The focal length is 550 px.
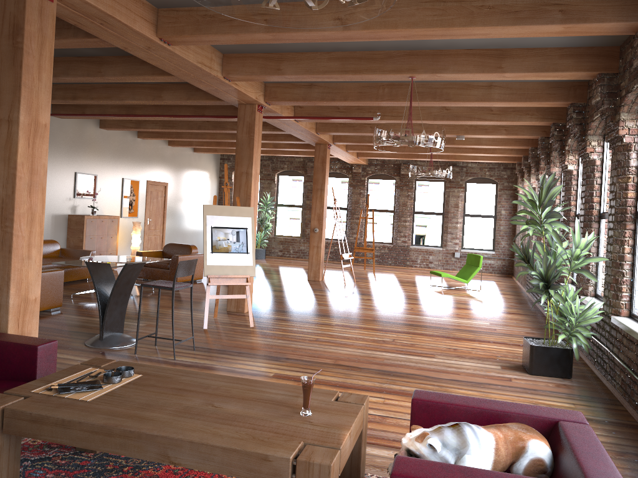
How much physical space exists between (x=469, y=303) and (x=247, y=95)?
18.9 feet

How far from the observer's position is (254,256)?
7401 millimetres

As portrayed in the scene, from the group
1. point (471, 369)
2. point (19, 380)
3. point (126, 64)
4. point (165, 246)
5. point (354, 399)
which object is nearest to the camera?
point (354, 399)

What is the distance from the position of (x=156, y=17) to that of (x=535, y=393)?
497 centimetres

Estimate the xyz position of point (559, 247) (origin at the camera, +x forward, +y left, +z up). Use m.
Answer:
(5.44, -2.37, -0.33)

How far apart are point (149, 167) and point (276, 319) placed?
7.88 meters

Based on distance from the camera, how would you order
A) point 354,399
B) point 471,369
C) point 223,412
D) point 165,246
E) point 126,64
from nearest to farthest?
point 223,412 < point 354,399 < point 471,369 < point 126,64 < point 165,246

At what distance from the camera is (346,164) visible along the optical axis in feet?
56.2

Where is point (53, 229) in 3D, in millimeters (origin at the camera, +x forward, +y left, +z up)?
(10970, 5282, -327)

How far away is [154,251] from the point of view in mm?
11283

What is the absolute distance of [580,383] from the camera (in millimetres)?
5469

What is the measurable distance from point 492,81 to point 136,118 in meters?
6.57

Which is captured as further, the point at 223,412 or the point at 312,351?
the point at 312,351

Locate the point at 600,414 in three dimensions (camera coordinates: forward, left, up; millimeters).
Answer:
(4590, -2345, -1671)

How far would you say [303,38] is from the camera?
5027 millimetres

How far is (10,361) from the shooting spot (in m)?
3.56

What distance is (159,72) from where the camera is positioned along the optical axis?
686 cm

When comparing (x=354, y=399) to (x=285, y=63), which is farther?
(x=285, y=63)

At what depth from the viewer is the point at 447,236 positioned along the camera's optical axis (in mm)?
16390

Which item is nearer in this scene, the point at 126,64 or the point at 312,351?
the point at 312,351

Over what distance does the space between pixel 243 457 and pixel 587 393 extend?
4067 mm

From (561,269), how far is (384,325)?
8.92 ft

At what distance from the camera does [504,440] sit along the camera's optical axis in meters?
2.47
